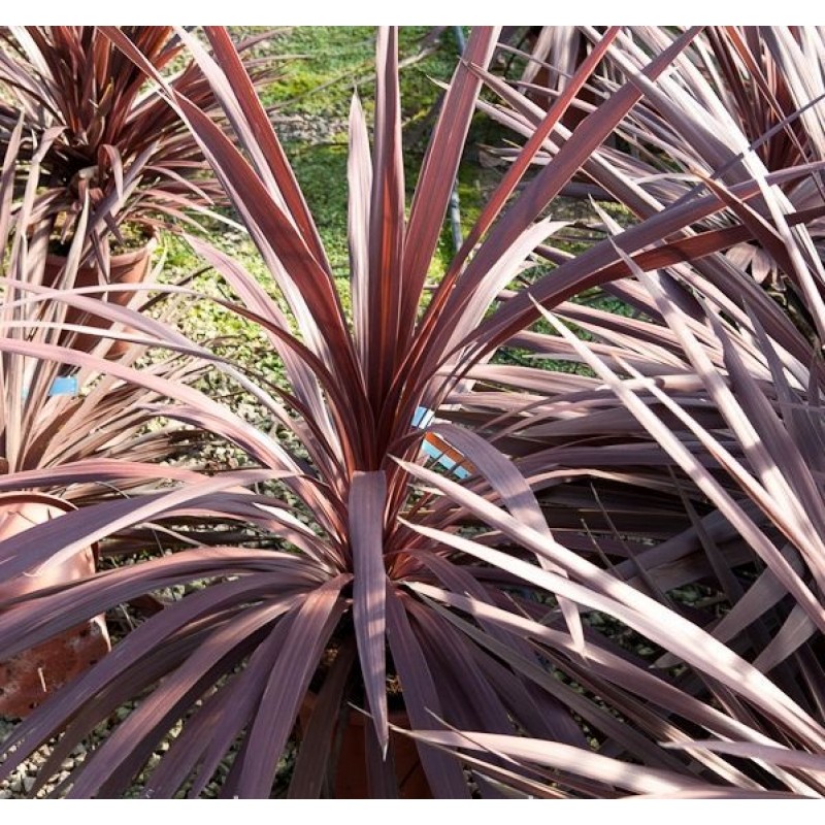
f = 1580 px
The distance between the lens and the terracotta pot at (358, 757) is 2.1 m.
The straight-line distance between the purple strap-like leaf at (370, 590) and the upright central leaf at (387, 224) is 0.5 m.
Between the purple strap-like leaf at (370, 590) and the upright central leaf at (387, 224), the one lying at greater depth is the upright central leaf.
